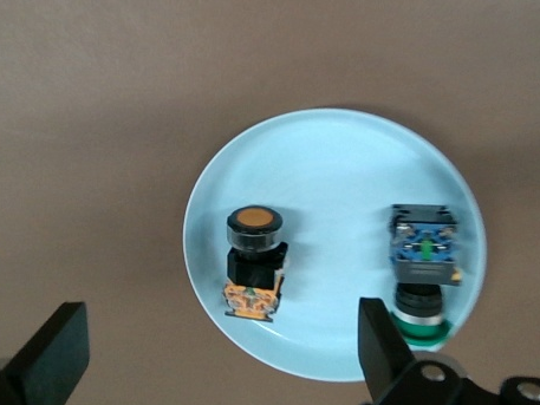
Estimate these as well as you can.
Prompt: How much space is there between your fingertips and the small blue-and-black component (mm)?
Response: 144mm

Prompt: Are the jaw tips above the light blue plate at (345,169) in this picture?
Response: nope

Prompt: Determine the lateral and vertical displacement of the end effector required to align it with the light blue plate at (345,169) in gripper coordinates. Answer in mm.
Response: right 66mm, up 32mm

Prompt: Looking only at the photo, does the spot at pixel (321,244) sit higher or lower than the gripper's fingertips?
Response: higher

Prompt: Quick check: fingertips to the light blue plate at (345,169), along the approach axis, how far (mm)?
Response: 123mm

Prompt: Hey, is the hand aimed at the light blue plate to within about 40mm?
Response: nope

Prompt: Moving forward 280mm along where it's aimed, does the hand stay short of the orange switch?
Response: nope

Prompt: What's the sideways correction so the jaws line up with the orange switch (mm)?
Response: right 10mm

